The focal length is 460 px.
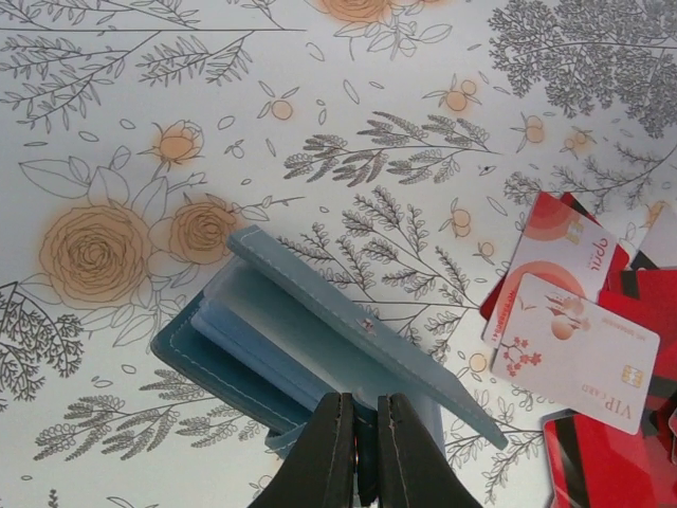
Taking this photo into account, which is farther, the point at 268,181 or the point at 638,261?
the point at 638,261

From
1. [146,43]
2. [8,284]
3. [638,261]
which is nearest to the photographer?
[8,284]

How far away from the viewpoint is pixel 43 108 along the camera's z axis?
0.185 m

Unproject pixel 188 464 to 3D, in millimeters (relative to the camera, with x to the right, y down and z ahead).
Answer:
(-59, 82, 182)

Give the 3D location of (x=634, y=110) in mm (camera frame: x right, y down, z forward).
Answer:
(172, -83, 256)

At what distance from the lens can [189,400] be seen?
184mm

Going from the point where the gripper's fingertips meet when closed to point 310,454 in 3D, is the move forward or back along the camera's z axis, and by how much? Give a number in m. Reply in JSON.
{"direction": "back", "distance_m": 0.028}

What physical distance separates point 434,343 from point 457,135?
0.338ft

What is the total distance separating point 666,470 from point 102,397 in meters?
0.269

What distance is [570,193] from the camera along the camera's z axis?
239 mm

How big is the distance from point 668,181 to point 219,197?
0.250m

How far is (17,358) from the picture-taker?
17.3cm

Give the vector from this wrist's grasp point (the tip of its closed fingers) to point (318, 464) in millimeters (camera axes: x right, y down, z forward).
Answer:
(-9, -4, -30)

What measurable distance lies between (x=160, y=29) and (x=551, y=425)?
0.837 ft

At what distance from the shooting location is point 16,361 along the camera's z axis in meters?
0.172

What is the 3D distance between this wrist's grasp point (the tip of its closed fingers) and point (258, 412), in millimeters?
46

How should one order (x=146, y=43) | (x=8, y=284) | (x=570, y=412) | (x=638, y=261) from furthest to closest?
1. (x=638, y=261)
2. (x=570, y=412)
3. (x=146, y=43)
4. (x=8, y=284)

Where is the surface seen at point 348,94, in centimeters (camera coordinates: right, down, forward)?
(0.5, -7.5, 21.6)

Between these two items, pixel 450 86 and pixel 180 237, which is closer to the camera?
pixel 180 237

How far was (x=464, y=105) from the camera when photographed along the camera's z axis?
23.0cm

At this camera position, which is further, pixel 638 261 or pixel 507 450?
pixel 638 261

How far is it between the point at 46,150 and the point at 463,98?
7.43 inches

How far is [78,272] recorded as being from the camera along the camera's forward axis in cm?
18.1

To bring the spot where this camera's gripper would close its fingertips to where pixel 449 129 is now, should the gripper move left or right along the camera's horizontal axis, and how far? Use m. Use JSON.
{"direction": "right", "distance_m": 0.049}

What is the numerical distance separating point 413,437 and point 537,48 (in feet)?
0.804

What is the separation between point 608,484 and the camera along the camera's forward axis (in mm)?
217

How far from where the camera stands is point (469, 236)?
222 millimetres
